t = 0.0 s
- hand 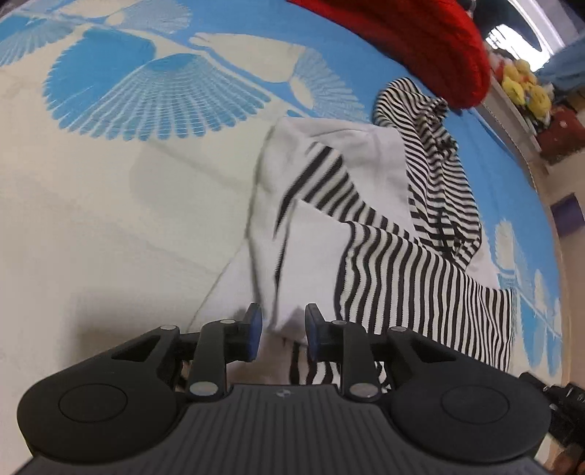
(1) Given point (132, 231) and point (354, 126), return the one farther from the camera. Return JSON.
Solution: {"value": "point (354, 126)"}
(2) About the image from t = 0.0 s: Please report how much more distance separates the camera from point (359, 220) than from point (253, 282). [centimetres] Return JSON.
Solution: {"value_cm": 6.0}
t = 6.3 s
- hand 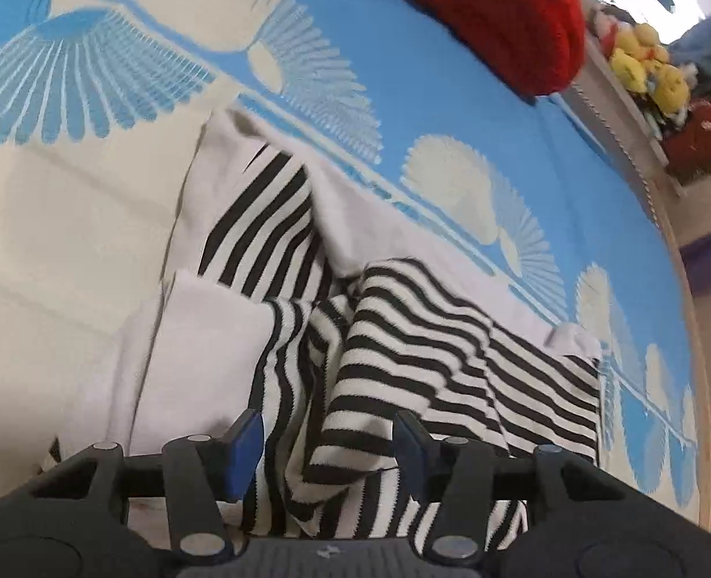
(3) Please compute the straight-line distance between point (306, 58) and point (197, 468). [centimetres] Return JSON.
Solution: {"value_cm": 35.7}
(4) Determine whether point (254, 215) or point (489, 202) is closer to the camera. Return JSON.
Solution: {"value": "point (254, 215)"}
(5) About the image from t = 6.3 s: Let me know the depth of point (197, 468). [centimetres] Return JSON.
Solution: {"value_cm": 8.1}
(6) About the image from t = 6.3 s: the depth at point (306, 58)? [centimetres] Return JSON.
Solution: {"value_cm": 34.2}
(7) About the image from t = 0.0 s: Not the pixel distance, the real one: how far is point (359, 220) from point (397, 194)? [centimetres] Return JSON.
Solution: {"value_cm": 7.8}
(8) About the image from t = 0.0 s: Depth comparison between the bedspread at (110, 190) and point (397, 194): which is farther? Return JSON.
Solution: {"value": "point (397, 194)"}
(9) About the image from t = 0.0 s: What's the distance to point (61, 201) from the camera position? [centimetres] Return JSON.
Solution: {"value_cm": 14.7}
